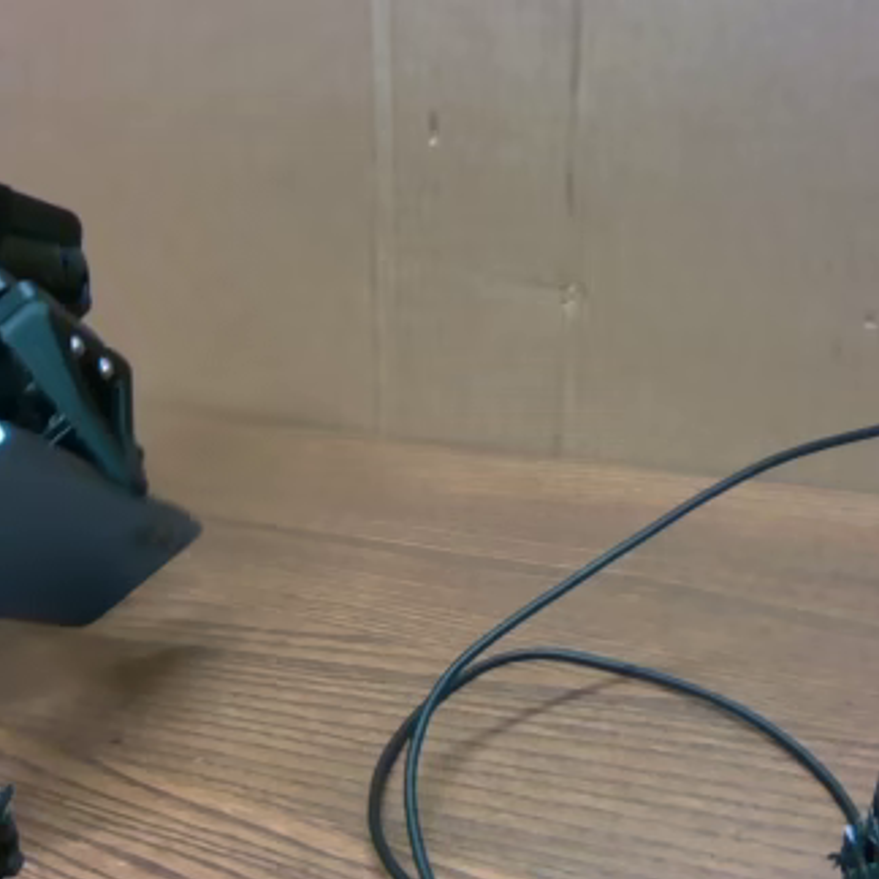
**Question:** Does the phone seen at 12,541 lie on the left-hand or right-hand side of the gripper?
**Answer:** The answer is left.

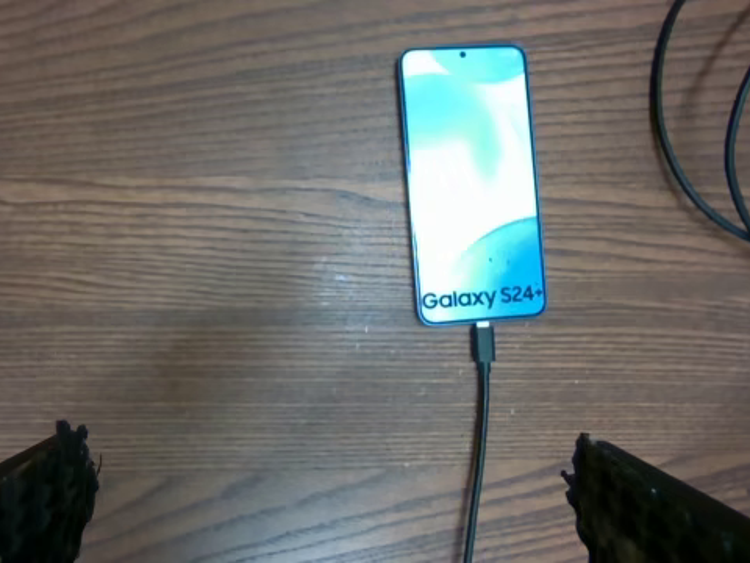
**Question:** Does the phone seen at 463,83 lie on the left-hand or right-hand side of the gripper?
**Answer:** The answer is right.

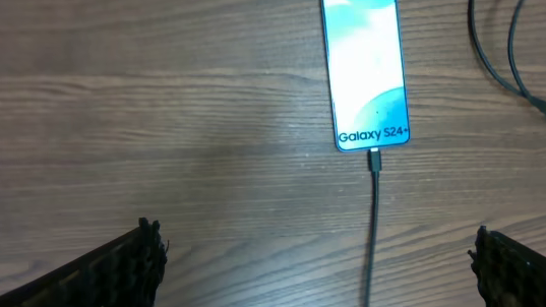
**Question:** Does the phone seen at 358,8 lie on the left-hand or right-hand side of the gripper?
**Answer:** The answer is right.

